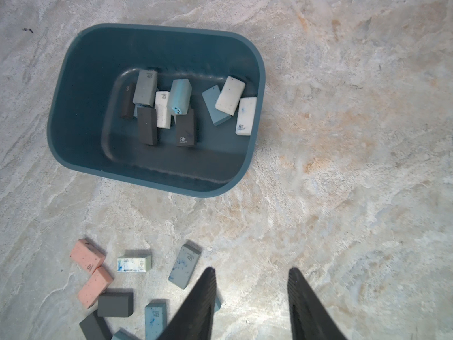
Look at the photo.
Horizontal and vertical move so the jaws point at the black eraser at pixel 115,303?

17.9 cm left, then 16.6 cm down.

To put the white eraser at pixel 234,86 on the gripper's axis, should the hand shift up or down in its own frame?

Up.

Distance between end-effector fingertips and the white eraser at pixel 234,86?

Approx. 21.4 cm.

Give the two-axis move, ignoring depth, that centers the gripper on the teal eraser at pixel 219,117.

4.7 cm left, then 3.4 cm up.

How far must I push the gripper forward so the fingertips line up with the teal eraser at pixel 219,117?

Approx. 18.7 cm.

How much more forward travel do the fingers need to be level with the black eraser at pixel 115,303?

Approx. 8.4 cm.

